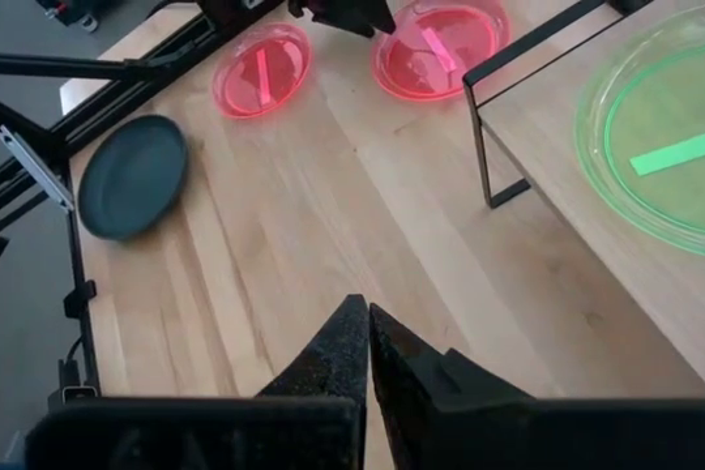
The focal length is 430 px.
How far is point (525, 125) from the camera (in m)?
0.274
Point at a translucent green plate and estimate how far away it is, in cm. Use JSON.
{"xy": [654, 119], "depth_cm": 24.6}
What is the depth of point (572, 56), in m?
0.277
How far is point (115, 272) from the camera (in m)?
0.581
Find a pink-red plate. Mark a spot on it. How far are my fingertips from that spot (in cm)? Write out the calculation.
Where the fingertips would meet: at (361, 310), depth ≈ 10.9 cm
Pink-red plate: at (260, 73), depth ≈ 59.4 cm
Ahead = object depth - fingertip depth = 59.4 - 10.9 = 48.5 cm
Right of the fingertips ≈ -9.4 cm
Down from the fingertips ≈ -24.9 cm
Straight-line distance = √(ahead² + right² + down²) = √(48.5² + (-9.4)² + (-24.9)²) = 55.3 cm
